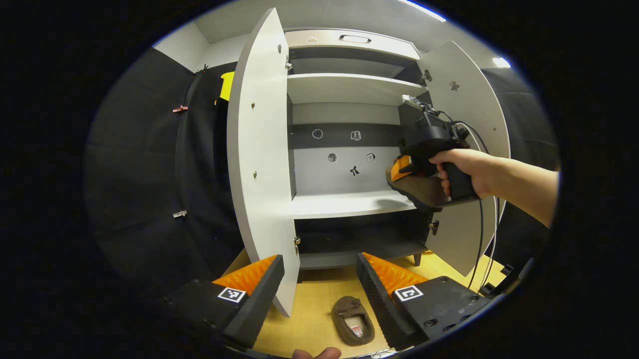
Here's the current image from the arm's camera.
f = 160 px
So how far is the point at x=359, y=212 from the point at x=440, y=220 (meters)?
~0.282 m

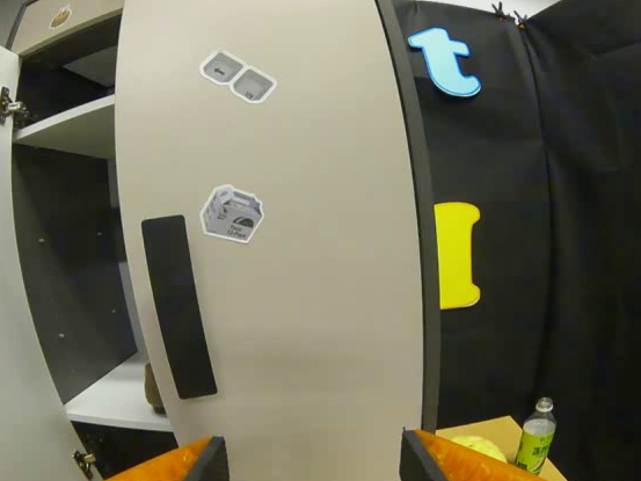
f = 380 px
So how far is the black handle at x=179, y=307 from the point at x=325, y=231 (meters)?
~0.142 m

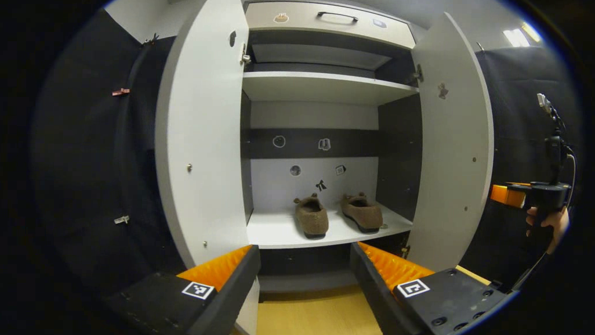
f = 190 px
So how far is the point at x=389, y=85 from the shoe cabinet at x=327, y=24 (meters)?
~0.269 m

